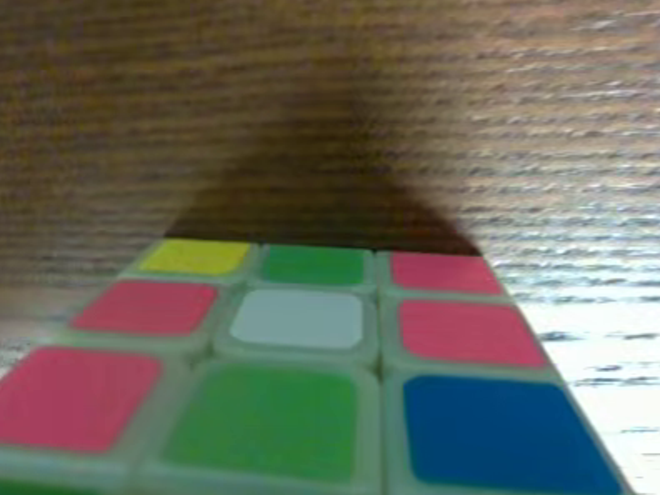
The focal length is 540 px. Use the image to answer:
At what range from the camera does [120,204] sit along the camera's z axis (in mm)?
92

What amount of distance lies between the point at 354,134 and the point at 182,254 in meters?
0.034

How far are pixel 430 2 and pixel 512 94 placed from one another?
0.060 feet

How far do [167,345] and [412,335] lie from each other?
29 millimetres

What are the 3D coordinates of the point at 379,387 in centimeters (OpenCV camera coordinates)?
(0.5, 1.5, 5.7)

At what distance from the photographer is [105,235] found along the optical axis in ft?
0.307

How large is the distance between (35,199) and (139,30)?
0.115 ft

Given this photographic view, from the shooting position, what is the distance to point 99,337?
0.202 ft

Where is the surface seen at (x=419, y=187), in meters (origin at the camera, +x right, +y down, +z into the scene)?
(0.014, -0.010, 0.089)

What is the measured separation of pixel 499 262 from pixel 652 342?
30 mm

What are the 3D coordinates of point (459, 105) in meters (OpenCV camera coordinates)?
(0.020, -0.022, 0.084)

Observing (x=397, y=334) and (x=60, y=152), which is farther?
(x=60, y=152)

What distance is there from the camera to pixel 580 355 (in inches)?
3.81

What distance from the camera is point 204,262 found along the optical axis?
84 millimetres

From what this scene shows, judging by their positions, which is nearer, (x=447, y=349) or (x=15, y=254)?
(x=447, y=349)

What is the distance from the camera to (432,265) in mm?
88

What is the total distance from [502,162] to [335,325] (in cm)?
4.0

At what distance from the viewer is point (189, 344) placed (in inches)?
2.43

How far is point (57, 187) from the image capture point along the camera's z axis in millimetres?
91

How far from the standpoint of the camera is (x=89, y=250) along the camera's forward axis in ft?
0.311

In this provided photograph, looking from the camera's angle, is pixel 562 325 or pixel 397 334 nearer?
pixel 397 334
